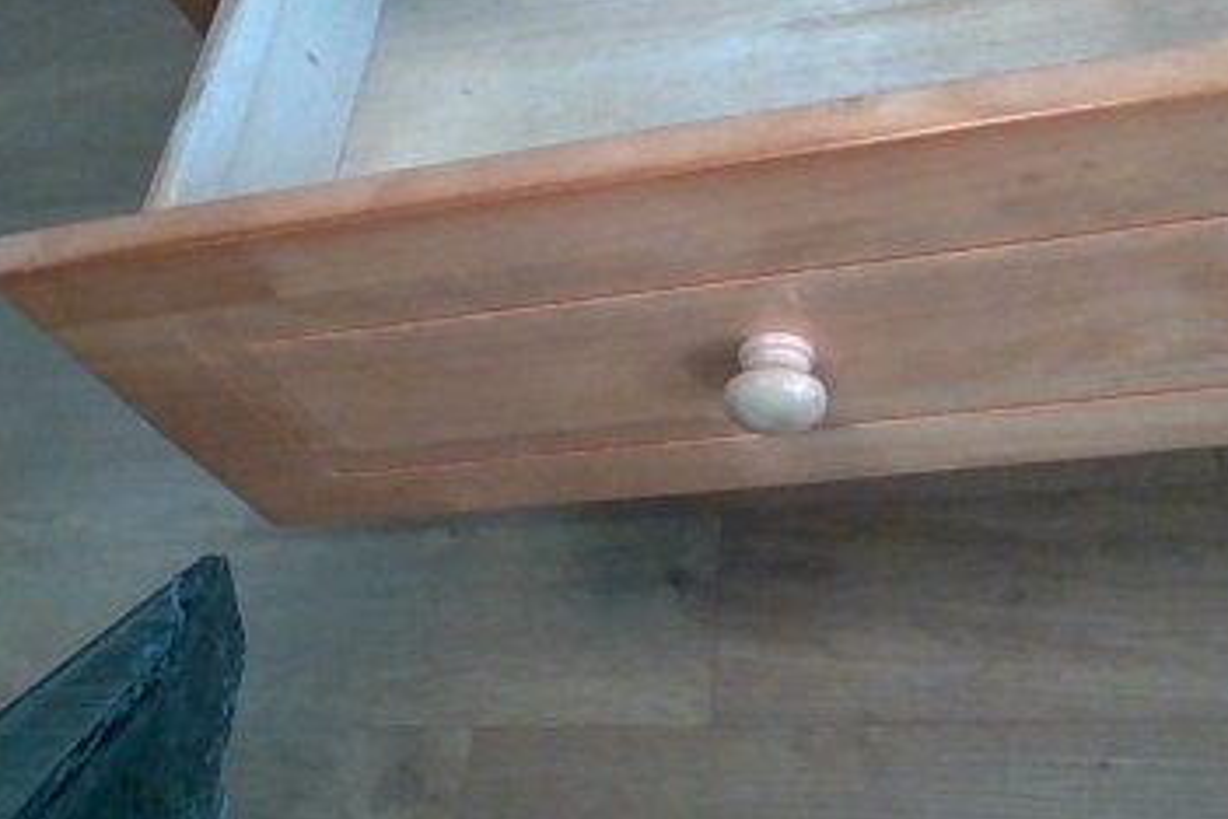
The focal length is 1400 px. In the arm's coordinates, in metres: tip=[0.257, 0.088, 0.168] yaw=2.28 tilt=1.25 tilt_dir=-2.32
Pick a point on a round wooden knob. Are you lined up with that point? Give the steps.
Round wooden knob: at (774, 400)
Going straight down, the gripper lands: below the image
Gap right in the image ≈ -0.042 m
Gap up in the image ≈ 0.144 m
Image right, in the arm's axes = (cos(yaw), sin(yaw)) = (cos(2.28), sin(2.28)) = (-0.651, 0.759)
Image up, in the arm's axes = (-sin(yaw), cos(yaw)) = (-0.759, -0.651)
Move = gap right * image right + gap up * image up = -0.042 * (-0.651, 0.759) + 0.144 * (-0.759, -0.651) = (-0.082, -0.126) m
Target = tip + move = (0.257, 0.088) + (-0.082, -0.126) = (0.175, -0.038) m
Length of the move = sqrt((-0.082)^2 + (-0.126)^2) = 0.150 m
Lined up (within 0.02 m)? 0.150 >= 0.02, so no
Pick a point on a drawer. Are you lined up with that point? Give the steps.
Drawer: at (998, 43)
Going straight down, the gripper lands: below the image
Gap right in the image ≈ 0.026 m
Gap up in the image ≈ 0.288 m
Image right, in the arm's axes = (cos(yaw), sin(yaw)) = (cos(2.28), sin(2.28)) = (-0.651, 0.759)
Image up, in the arm's axes = (-sin(yaw), cos(yaw)) = (-0.759, -0.651)
Move = gap right * image right + gap up * image up = 0.026 * (-0.651, 0.759) + 0.288 * (-0.759, -0.651) = (-0.236, -0.168) m
Target = tip + move = (0.257, 0.088) + (-0.236, -0.168) = (0.021, -0.080) m
Length of the move = sqrt((-0.236)^2 + (-0.168)^2) = 0.290 m
Lined up (within 0.02 m)? 0.290 >= 0.02, so no
